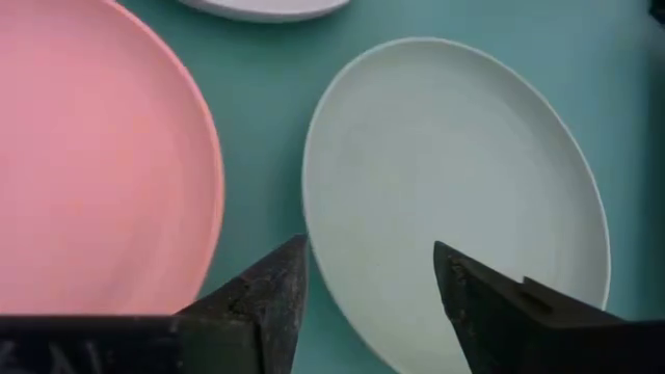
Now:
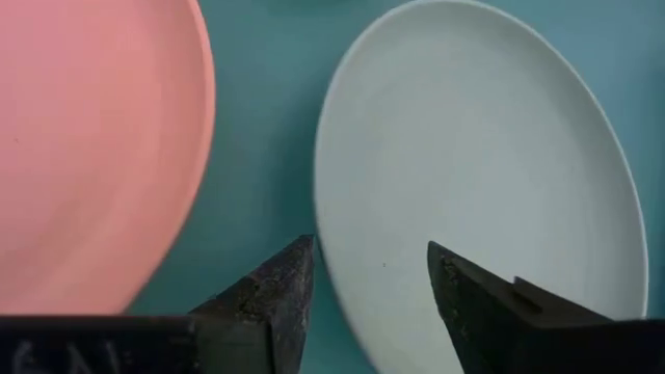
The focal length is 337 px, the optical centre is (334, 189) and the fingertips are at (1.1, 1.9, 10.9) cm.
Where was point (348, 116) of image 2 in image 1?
[330, 149]
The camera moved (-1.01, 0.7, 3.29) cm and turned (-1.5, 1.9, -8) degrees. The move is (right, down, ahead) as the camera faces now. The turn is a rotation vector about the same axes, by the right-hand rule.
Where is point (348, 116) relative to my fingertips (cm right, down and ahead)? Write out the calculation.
In image 1: (330, 149)
Lens distortion: small
With the camera's turn undone = (330, 149) rotated by (1.5, -1.9, 8) degrees = (325, 139)
Disparity in x = 325 − 348 = -23 px
Pixels from centre = 325 − 334 = -9 px
Depth = (focal length × move right − pixels from centre × move ahead) / disparity = (337 × (-1.01) − (-9) × 3.29) / (-23) = (-340.37 − (-29.61)) / (-23) = -310.76 / (-23) = 13.5 cm
Right of the camera = (x − centre x) × depth / focal length = (348 − 334) × 13.5 / 337 = 0.6 cm
Down from the camera = (y − centre y) × depth / focal length = (116 − 189) × 13.5 / 337 = -2.9 cm
Offset = (right, down, depth) − fingertips = (0.6, -2.9, 13.5) − (1.1, 1.9, 10.9) = (-0.5, -4.8, 2.6) cm
Would the fingertips close on that exact spot? no
